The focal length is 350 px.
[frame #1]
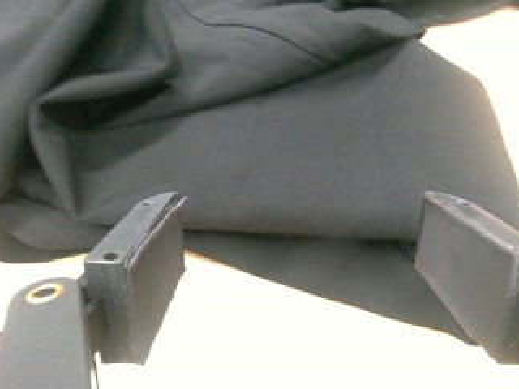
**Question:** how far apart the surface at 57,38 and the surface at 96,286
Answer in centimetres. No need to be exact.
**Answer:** ~20 cm

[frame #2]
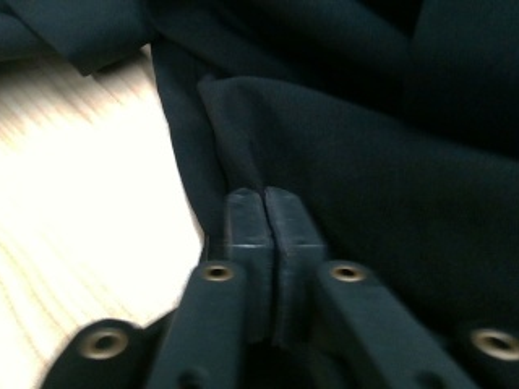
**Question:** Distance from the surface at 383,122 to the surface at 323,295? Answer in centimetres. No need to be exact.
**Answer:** ~6 cm

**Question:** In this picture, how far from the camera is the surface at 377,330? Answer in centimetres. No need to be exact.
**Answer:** ~6 cm

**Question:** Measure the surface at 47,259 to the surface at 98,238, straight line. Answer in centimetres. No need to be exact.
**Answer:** ~2 cm

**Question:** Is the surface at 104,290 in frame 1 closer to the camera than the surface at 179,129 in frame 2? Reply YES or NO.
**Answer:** YES

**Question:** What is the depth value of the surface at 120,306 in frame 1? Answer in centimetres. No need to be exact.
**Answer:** ~7 cm

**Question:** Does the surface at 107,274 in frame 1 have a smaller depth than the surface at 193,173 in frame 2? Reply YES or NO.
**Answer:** YES

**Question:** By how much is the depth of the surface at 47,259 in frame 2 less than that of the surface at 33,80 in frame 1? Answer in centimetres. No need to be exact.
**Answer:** 8 cm

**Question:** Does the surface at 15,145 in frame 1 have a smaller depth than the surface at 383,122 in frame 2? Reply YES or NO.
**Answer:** NO

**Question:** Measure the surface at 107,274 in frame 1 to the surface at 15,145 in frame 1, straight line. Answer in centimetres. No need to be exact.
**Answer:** ~16 cm

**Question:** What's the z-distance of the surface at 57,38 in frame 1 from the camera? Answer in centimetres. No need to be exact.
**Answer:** ~21 cm

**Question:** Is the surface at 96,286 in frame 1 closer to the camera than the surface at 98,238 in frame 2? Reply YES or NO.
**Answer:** YES

